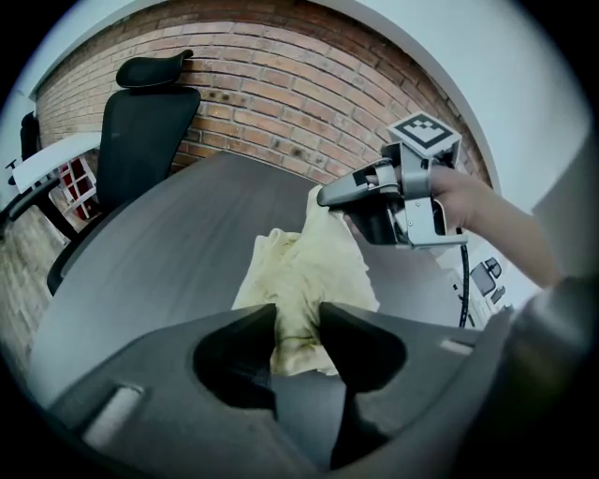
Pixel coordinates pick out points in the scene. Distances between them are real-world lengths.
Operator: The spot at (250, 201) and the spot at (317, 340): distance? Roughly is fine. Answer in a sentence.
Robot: The Euclidean distance from the spot at (250, 201) to the spot at (317, 340) measures 30 cm.
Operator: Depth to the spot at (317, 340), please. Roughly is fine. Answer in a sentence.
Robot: In camera coordinates, the spot at (317, 340) has a depth of 9 cm.
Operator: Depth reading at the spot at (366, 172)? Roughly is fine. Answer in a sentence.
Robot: The spot at (366, 172) is at a depth of 15 cm.
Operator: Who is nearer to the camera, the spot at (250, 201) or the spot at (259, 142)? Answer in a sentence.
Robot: Depth-wise, of the spot at (250, 201) and the spot at (259, 142), the nearer is the spot at (250, 201).
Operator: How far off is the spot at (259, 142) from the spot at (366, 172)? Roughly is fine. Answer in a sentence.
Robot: The Euclidean distance from the spot at (366, 172) to the spot at (259, 142) measures 51 cm.
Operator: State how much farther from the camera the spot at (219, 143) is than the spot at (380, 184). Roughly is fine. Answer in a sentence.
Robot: The offset in depth of the spot at (219, 143) relative to the spot at (380, 184) is 33 cm.
